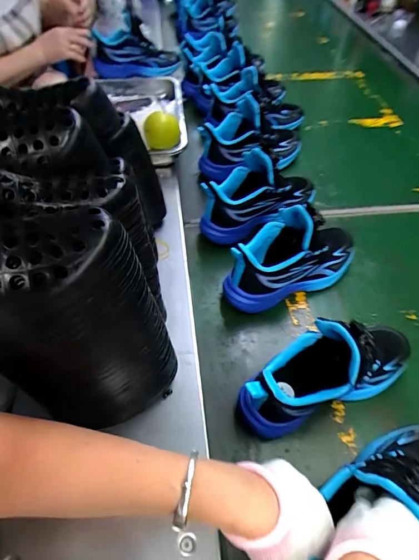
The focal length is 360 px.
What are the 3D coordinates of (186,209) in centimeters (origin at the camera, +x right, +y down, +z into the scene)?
(-5.7, -17.4, 89.5)

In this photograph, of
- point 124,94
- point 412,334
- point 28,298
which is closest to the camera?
point 28,298

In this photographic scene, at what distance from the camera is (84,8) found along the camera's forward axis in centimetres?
105.5

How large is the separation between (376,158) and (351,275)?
374mm

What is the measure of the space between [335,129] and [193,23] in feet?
2.738

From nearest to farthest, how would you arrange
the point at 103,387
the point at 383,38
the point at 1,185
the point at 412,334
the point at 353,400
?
the point at 1,185 → the point at 103,387 → the point at 353,400 → the point at 412,334 → the point at 383,38

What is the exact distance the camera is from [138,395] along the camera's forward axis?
0.411 meters

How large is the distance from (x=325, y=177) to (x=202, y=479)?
708 millimetres

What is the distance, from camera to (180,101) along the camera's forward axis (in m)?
0.942

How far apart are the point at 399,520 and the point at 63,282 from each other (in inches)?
12.40

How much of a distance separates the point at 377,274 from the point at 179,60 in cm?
86.2

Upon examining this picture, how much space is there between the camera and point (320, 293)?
2.031 ft

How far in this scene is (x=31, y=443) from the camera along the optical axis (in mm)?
289

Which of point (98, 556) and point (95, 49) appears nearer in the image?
point (98, 556)

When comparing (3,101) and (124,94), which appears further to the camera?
(124,94)

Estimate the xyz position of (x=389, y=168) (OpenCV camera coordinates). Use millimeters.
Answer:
(411, -253, 832)

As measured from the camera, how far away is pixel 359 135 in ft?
3.070

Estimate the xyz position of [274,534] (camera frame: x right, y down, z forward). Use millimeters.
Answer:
(50, 193, 277)

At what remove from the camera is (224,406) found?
500 millimetres

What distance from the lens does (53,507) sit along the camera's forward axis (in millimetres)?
292

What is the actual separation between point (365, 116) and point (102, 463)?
104.1 centimetres

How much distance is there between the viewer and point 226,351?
540 millimetres

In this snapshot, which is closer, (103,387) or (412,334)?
(103,387)
